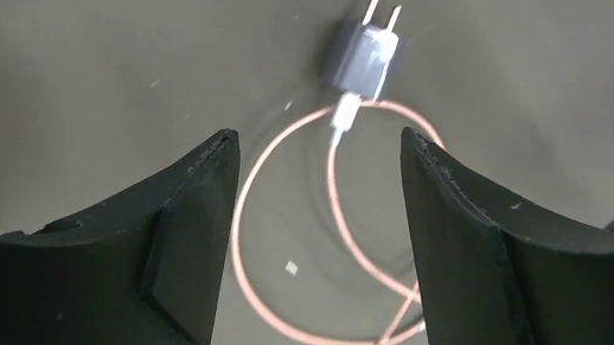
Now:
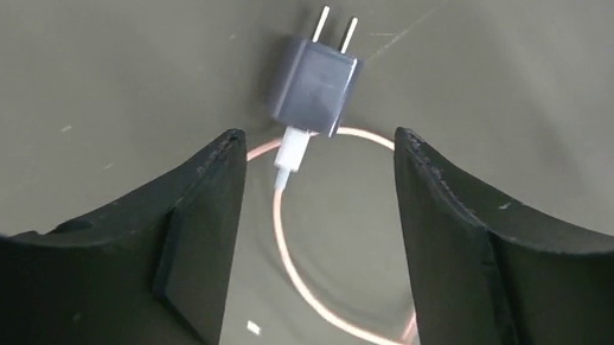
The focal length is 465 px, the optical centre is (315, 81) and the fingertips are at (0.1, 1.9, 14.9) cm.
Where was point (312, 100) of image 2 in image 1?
[364, 71]
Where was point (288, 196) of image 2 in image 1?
[340, 152]
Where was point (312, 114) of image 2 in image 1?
[362, 84]
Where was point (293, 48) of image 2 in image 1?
[347, 29]
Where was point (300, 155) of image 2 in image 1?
[351, 118]
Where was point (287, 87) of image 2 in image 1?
[344, 60]
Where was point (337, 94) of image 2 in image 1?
[382, 68]
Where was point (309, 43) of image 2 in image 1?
[363, 23]
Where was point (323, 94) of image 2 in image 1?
[373, 66]
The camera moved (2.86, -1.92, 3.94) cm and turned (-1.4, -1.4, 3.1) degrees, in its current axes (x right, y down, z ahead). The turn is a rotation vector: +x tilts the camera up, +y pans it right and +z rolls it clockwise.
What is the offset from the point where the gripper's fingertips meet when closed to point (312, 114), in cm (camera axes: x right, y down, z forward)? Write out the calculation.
Match in image 1: (362, 84)
Lens distortion: small
Corrected for the turn = (362, 84) rotated by (1.4, 1.4, -3.1) degrees = (373, 70)
Disparity in x = 373 - 312 = 61 px
Pixels from centre = 373 - 315 = 58 px
Depth = (focal length * move right - pixels from centre * move ahead) / disparity = (465 * 2.86 - 58 * 3.94) / 61 = (1329.9 - 228.52) / 61 = 1101.38 / 61 = 18.1 cm
Right of the camera = (x - centre x) * depth / focal length = (312 - 315) * 18.1 / 465 = -0.1 cm
Down from the camera = (y - centre y) * depth / focal length = (114 - 81) * 18.1 / 465 = 1.3 cm
From the fingertips = (right, down, depth) - fingertips = (-0.1, 1.3, 18.1) - (0.1, 1.9, 14.9) = (-0.2, -0.6, 3.2) cm
Is that point where the fingertips would close? no
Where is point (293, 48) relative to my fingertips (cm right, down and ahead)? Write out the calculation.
Match in image 1: (347, 29)
Lens distortion: small
Corrected for the turn = (347, 29) rotated by (1.4, 1.4, -3.1) degrees = (355, 15)
Disparity in x = 355 - 293 = 62 px
Pixels from centre = 355 - 315 = 40 px
Depth = (focal length * move right - pixels from centre * move ahead) / disparity = (465 * 2.86 - 40 * 3.94) / 62 = (1329.9 - 157.6) / 62 = 1172.3 / 62 = 18.9 cm
Right of the camera = (x - centre x) * depth / focal length = (293 - 315) * 18.9 / 465 = -0.9 cm
Down from the camera = (y - centre y) * depth / focal length = (48 - 81) * 18.9 / 465 = -1.3 cm
From the fingertips = (right, down, depth) - fingertips = (-0.9, -1.3, 18.9) - (0.1, 1.9, 14.9) = (-1.0, -3.2, 4.0) cm
Is that point where the fingertips would close? no
